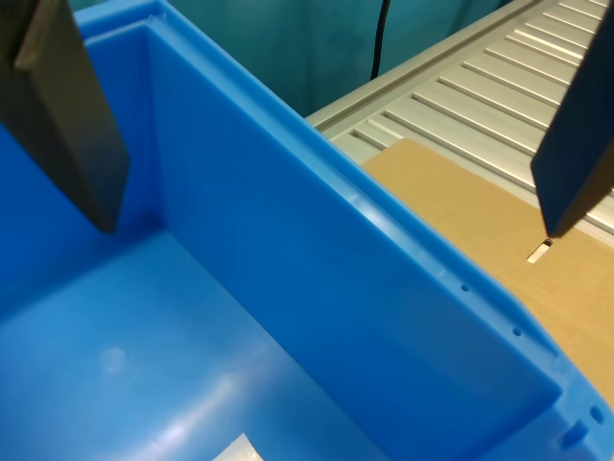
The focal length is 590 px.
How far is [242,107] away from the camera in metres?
0.223

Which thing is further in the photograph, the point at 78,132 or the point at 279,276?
the point at 279,276

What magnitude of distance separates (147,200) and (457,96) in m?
0.310

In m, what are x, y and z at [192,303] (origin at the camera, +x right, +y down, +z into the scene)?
(-0.060, 0.038, 0.306)

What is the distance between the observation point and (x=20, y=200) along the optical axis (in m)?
0.256

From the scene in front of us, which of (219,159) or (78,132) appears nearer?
(78,132)

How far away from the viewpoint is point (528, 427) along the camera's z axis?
187 mm

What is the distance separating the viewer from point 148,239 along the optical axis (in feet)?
1.071

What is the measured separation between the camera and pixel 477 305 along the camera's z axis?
0.619 feet

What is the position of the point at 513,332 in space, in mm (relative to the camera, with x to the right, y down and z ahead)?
(63, 32, 185)

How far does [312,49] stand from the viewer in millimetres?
613

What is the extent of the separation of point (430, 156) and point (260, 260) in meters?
0.222

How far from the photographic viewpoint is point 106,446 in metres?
0.253

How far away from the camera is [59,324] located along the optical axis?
0.287 meters

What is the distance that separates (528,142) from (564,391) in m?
0.335

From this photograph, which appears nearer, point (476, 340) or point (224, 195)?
point (476, 340)

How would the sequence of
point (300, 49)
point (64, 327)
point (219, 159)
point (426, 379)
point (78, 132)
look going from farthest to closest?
point (300, 49) → point (64, 327) → point (219, 159) → point (426, 379) → point (78, 132)

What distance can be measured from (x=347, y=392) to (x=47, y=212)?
160 millimetres

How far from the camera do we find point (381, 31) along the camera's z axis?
581 mm

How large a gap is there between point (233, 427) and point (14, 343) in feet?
0.359

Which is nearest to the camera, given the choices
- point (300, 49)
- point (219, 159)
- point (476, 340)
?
point (476, 340)

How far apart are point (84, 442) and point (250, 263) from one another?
0.339 ft

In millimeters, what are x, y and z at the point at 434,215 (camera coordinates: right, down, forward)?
(84, -9, 401)
